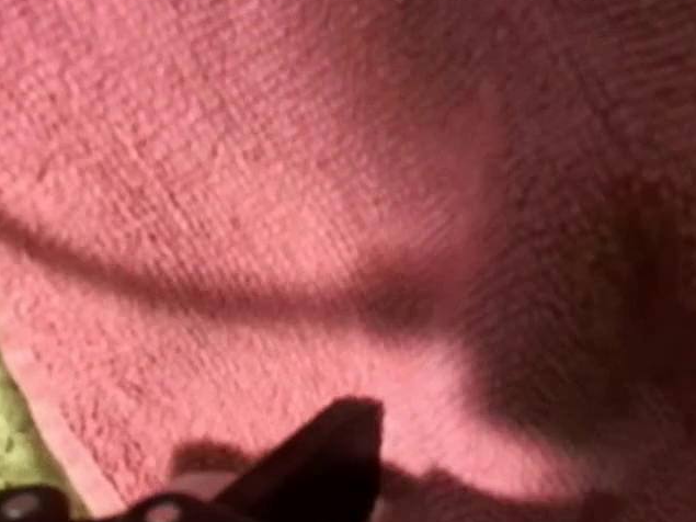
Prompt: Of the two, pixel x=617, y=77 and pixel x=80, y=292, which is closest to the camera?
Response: pixel x=617, y=77

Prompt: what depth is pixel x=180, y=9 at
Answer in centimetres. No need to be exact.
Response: roughly 14 cm

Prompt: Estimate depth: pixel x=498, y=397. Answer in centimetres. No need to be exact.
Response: roughly 13 cm

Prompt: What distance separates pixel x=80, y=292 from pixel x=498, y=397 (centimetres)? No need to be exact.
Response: roughly 8 cm

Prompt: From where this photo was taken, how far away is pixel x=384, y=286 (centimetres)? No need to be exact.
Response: roughly 14 cm

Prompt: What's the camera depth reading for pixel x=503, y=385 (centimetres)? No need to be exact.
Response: roughly 13 cm

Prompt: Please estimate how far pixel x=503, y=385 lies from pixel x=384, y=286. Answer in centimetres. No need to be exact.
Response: roughly 3 cm

